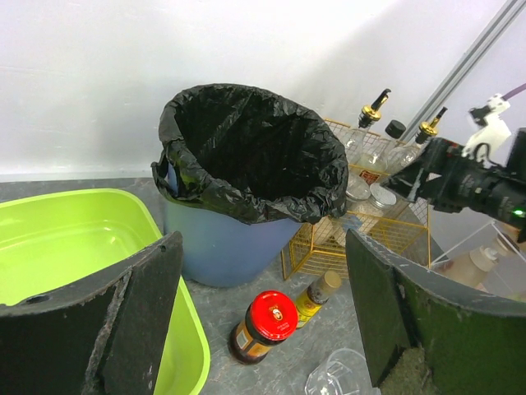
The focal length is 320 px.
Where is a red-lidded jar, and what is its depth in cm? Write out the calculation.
Pixel: (269, 324)
Edges: (245, 315), (281, 341)
Span in the image = sqrt((281 - 245)^2 + (341 - 315)^2) = 44 px
Real span: about 5.7 cm
Depth = focal length * real span / span in the image = 320 * 5.7 / 44 = 41.5 cm
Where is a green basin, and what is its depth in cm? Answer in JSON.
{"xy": [59, 238], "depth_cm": 52.2}
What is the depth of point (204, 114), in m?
0.491
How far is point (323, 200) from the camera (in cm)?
37.7
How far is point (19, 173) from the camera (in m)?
0.584
